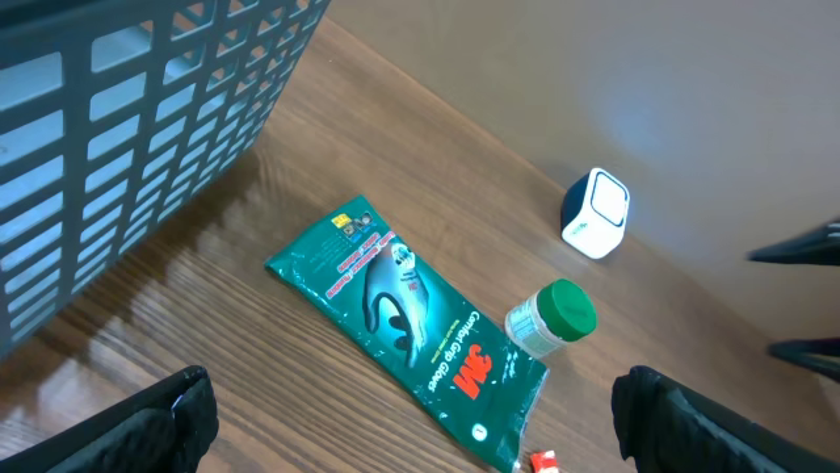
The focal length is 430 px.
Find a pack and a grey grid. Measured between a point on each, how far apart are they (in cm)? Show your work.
Pack: at (470, 376), depth ~ 42.1 cm
Grey grid: at (85, 204), depth ~ 21.3 cm
Offset across the image ~ 26.6 cm
Depth offset = 42.1 - 21.3 = 20.8 cm
Distance = sqrt(offset across the image**2 + depth offset**2) = sqrt(26.6**2 + 20.8**2) = 33.8 cm
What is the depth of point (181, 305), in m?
0.331
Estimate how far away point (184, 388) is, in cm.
8.4
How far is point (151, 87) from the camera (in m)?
0.193
